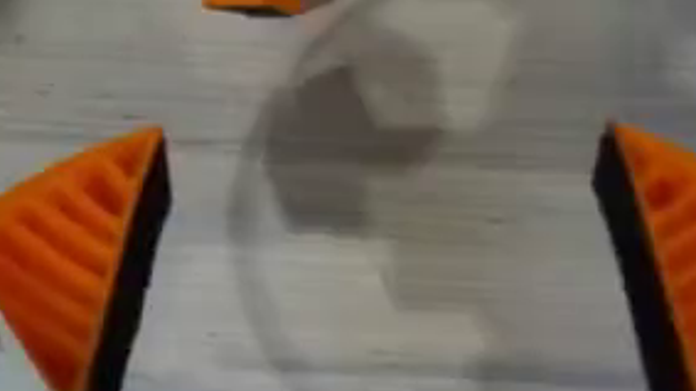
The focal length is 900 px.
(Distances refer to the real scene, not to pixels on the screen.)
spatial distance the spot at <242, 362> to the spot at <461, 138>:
5.2 inches
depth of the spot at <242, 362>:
15.2 inches
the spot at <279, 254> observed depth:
14.9 inches
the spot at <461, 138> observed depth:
14.4 inches
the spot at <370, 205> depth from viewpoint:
14.7 inches
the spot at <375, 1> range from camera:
14.1 inches
